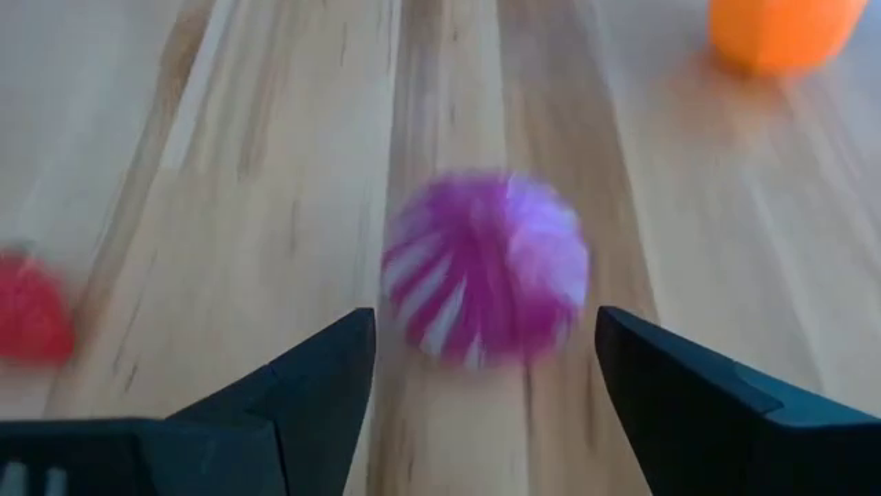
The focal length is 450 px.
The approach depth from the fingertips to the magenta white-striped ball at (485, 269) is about 9 mm.
